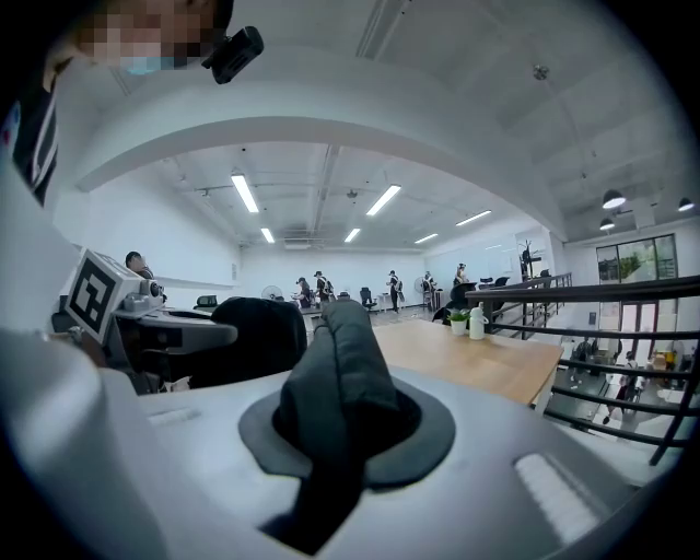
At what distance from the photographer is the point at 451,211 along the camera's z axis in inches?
210.89

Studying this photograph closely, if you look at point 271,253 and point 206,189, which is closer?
point 206,189

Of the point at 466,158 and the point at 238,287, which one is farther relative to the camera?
the point at 238,287

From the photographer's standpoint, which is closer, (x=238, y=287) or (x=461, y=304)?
(x=461, y=304)

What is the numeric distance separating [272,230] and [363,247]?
3583mm

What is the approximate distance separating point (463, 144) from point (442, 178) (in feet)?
9.759

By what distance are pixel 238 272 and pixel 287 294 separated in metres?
2.060

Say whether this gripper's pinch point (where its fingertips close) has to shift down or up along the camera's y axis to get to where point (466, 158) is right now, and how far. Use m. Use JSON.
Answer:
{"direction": "up", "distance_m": 1.194}

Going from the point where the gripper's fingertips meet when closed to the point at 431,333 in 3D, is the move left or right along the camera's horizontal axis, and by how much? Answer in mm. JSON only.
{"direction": "right", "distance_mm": 614}

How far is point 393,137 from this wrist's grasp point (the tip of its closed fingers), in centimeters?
141.2

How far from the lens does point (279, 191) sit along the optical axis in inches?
136.62

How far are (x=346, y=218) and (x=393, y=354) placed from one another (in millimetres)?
5492

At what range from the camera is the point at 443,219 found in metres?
5.950

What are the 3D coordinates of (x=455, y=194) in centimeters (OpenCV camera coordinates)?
(320.5, -259.5, 420.3)

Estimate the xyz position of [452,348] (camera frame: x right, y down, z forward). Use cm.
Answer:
(56.4, 38.1, 79.1)

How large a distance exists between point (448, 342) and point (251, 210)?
3804 mm

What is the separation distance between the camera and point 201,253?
325.5 cm

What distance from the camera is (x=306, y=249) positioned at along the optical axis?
20.699ft

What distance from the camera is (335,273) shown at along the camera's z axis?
6496mm

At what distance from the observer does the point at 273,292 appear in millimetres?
5827

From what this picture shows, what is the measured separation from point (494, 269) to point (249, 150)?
7.161 m

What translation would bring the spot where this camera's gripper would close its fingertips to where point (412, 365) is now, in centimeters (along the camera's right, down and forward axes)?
(29.9, 35.0, 58.5)

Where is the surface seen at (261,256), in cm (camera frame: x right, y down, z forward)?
(-341.8, -89.1, 594.5)

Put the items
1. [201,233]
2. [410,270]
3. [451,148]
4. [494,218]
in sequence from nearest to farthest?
[451,148] → [201,233] → [494,218] → [410,270]

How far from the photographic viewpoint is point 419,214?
5.736 metres

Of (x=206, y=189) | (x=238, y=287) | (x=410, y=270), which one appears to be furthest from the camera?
(x=410, y=270)

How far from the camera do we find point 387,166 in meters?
3.177
